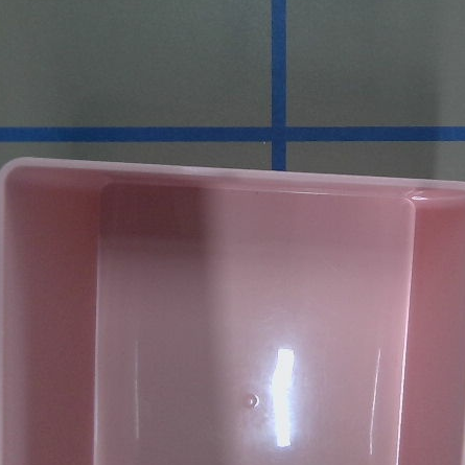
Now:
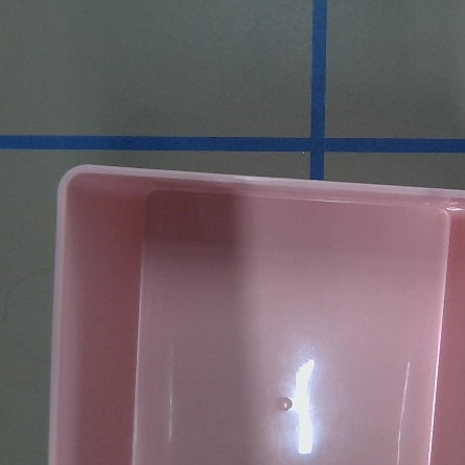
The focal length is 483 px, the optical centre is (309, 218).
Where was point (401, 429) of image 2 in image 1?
[370, 423]
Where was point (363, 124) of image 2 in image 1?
[325, 113]
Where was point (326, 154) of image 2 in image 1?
[288, 143]
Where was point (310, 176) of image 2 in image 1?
[272, 166]
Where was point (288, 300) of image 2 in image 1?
[252, 295]
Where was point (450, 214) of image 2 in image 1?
[415, 204]
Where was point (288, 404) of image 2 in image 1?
[254, 401]
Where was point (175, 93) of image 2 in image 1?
[128, 82]
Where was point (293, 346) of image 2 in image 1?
[257, 341]
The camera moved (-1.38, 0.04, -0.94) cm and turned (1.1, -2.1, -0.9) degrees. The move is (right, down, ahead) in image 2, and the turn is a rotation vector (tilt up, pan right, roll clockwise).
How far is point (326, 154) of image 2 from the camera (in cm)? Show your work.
In image 1: (288, 143)
Lens distortion: small
With the camera's turn undone = (288, 143) rotated by (-1.1, 2.1, 0.9) degrees = (307, 152)
Parallax in x = 307 − 326 = -19 px
Pixels from centre = 307 − 309 = -2 px
Depth = (focal length × move right − pixels from centre × move ahead) ÷ parallax = (483 × (-1.38) − (-2) × (-0.94)) ÷ (-19) = (-666.54 − 1.88) ÷ (-19) = -668.42 ÷ (-19) = 35.2 cm
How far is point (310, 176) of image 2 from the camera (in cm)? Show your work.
In image 1: (272, 166)
Lens distortion: small
With the camera's turn undone = (272, 166) rotated by (-1.1, 2.1, 0.9) degrees = (291, 175)
Parallax in x = 291 − 310 = -19 px
Pixels from centre = 291 − 309 = -18 px
Depth = (focal length × move right − pixels from centre × move ahead) ÷ parallax = (483 × (-1.38) − (-18) × (-0.94)) ÷ (-19) = (-666.54 − 16.92) ÷ (-19) = -683.46 ÷ (-19) = 36.0 cm
